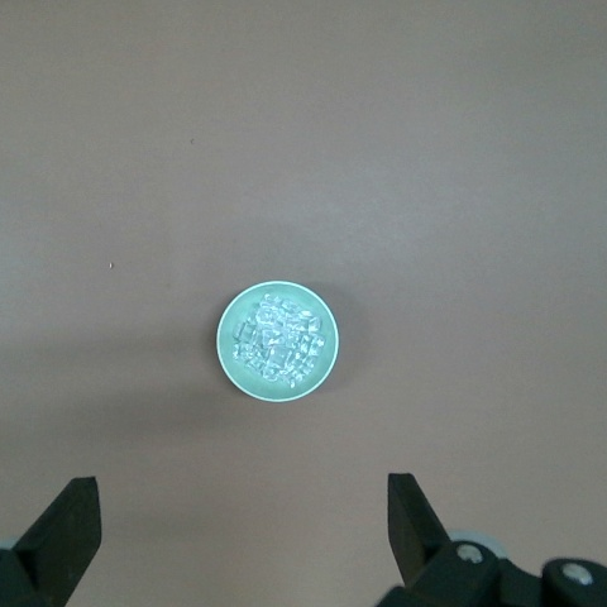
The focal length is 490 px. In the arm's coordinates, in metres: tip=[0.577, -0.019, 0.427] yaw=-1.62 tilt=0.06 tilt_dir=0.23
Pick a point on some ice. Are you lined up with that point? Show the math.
Ice: at (276, 337)
Where the gripper would land: (270, 337)
Offset right in the picture ≈ 0.007 m
Offset up in the picture ≈ 0.000 m
Picture right, in the arm's axes = (cos(yaw), sin(yaw)) = (cos(-1.62), sin(-1.62)) = (-0.049, -0.999)
Picture up, in the arm's axes = (-sin(yaw), cos(yaw)) = (0.999, -0.049)
Move = offset right × picture right + offset up × picture up = 0.007 × (-0.049, -0.999) + 0.000 × (0.999, -0.049) = (0.000, -0.007) m
Goal = tip + move = (0.577, -0.019) + (0.000, -0.007) = (0.577, -0.026) m
Length of the move = √(0.000² + (-0.007)²) = 0.007 m
Lined up (within 0.02 m)? 0.007 < 0.02, so yes
